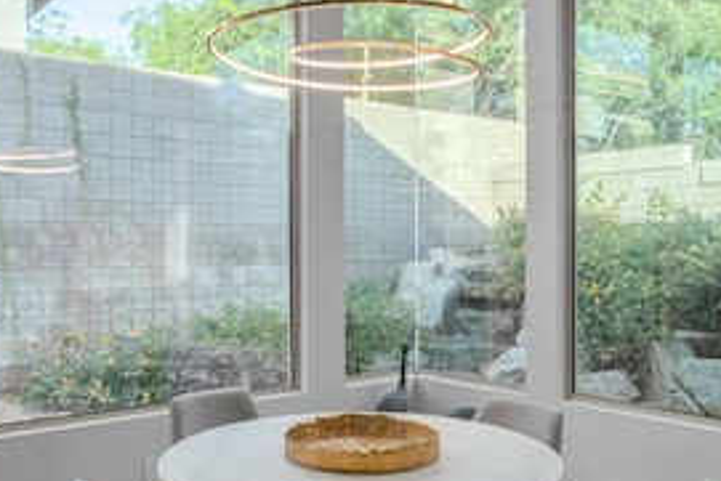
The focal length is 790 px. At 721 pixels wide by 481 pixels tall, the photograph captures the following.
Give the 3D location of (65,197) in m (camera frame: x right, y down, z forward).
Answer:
(-1.22, -0.18, 3.23)

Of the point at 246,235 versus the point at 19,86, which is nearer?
the point at 19,86

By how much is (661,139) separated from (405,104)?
1.50m

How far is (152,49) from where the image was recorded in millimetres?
3496

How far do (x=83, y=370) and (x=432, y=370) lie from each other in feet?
6.23

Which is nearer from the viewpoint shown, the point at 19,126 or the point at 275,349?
the point at 19,126

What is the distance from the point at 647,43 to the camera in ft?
11.3

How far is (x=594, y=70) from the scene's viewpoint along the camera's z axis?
3648 millimetres

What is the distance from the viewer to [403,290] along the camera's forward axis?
4418mm

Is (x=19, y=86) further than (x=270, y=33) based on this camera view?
No

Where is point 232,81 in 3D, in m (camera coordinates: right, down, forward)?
(-0.62, -0.76, 3.77)

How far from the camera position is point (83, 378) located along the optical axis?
3265 millimetres

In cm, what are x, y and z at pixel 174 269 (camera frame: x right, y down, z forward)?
(-85, 13, 356)

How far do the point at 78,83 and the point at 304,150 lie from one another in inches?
44.2

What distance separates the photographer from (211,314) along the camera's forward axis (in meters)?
3.67

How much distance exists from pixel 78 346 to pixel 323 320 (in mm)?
1199

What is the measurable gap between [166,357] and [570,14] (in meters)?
2.44

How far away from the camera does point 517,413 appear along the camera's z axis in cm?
269

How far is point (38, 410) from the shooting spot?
3.14 meters

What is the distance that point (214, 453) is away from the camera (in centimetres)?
219

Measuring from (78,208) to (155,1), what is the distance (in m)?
1.00
